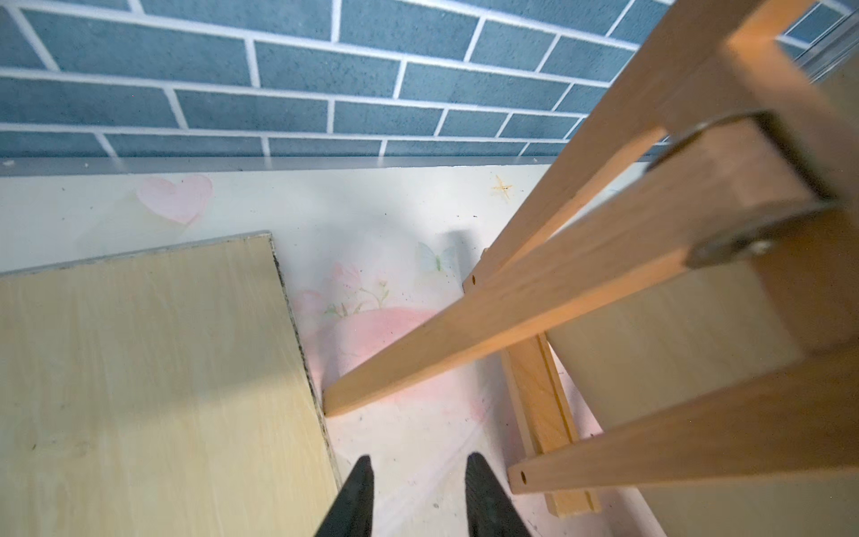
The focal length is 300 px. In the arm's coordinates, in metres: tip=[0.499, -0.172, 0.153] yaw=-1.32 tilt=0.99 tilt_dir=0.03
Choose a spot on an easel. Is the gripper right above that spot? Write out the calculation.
Easel: at (753, 189)
Spot straight below the gripper: (359, 457)
Error right in the image ~ 0.037 m
Error up in the image ~ 0.041 m
Image right, in the arm's axes = (cos(yaw), sin(yaw)) = (cos(-1.32), sin(-1.32)) = (0.248, -0.969)
Image up, in the arm's axes = (-sin(yaw), cos(yaw)) = (0.969, 0.248)
Move = error right * image right + error up * image up = 0.037 * (0.248, -0.969) + 0.041 * (0.969, 0.248) = (0.049, -0.026) m
Target = tip + move = (0.499, -0.172) + (0.049, -0.026) = (0.548, -0.198) m
Length of the move = sqrt(0.049**2 + (-0.026)**2) = 0.055 m
Lined up (within 0.02 m)? 0.055 >= 0.02, so no
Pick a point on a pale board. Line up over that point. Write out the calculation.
Pale board: at (162, 433)
Spot straight below the gripper: (359, 457)
Error right in the image ~ -0.119 m
Error up in the image ~ 0.013 m
Image right, in the arm's axes = (cos(yaw), sin(yaw)) = (cos(-1.32), sin(-1.32)) = (0.248, -0.969)
Image up, in the arm's axes = (-sin(yaw), cos(yaw)) = (0.969, 0.248)
Move = error right * image right + error up * image up = -0.119 * (0.248, -0.969) + 0.013 * (0.969, 0.248) = (-0.017, 0.119) m
Target = tip + move = (0.499, -0.172) + (-0.017, 0.119) = (0.482, -0.053) m
Length of the move = sqrt((-0.017)**2 + 0.119**2) = 0.120 m
Lined up to begin with (within 0.02 m)? 0.120 >= 0.02, so no
